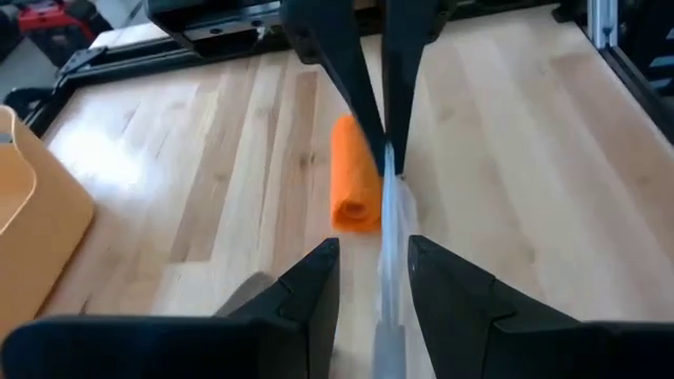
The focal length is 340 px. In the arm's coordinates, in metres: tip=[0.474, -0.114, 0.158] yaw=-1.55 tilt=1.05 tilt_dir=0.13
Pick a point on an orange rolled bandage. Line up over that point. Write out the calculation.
Orange rolled bandage: at (357, 174)
Spot straight below the gripper: (398, 366)
Error right in the image: about -0.016 m
Error up in the image: about 0.134 m
Image right, in the arm's axes = (cos(yaw), sin(yaw)) = (cos(-1.55), sin(-1.55)) = (0.021, -1.000)
Image up, in the arm's axes = (-sin(yaw), cos(yaw)) = (1.000, 0.021)
Move = error right * image right + error up * image up = -0.016 * (0.021, -1.000) + 0.134 * (1.000, 0.021) = (0.134, 0.019) m
Target = tip + move = (0.474, -0.114) + (0.134, 0.019) = (0.608, -0.095) m
Distance to move = sqrt(0.134^2 + 0.019^2) = 0.135 m
Lined up before the move (within 0.02 m)? 0.135 >= 0.02, so no
